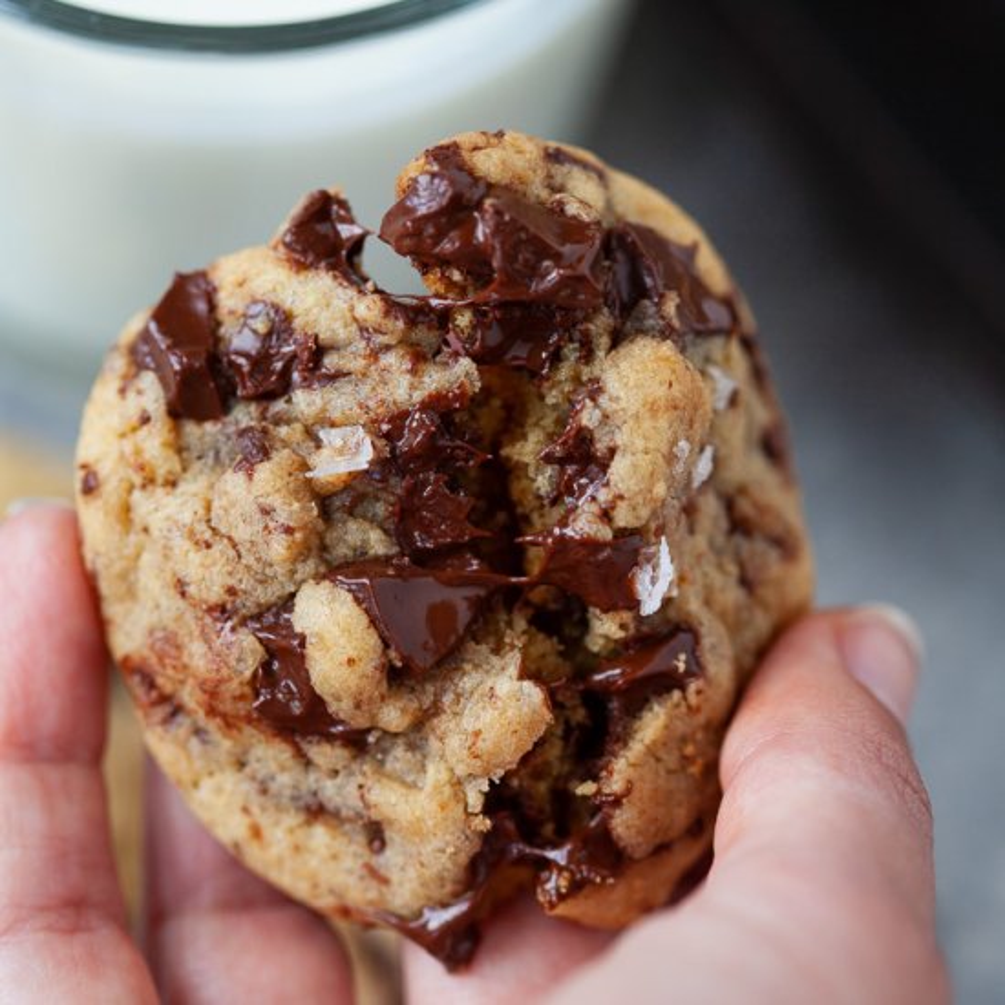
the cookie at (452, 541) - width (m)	0.082
